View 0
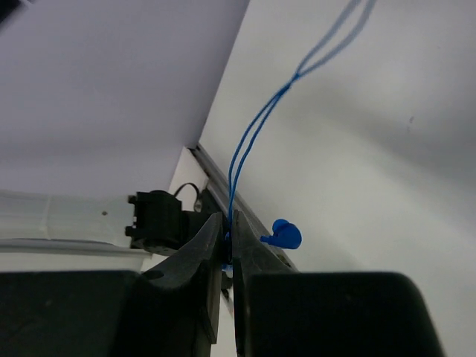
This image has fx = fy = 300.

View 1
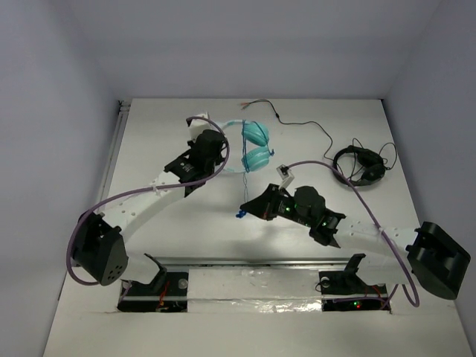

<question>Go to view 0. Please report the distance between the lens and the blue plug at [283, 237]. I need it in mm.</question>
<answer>162 millimeters</answer>
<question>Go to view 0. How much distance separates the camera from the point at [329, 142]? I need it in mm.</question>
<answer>318 millimeters</answer>
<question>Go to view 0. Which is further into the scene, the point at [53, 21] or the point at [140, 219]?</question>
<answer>The point at [53, 21]</answer>
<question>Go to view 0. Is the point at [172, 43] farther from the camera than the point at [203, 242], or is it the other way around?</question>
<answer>The point at [172, 43]</answer>
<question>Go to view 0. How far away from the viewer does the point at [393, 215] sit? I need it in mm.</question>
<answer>242 millimeters</answer>
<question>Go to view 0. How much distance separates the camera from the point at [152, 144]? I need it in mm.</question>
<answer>684 millimeters</answer>
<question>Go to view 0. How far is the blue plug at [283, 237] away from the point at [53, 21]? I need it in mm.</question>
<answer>589 millimeters</answer>
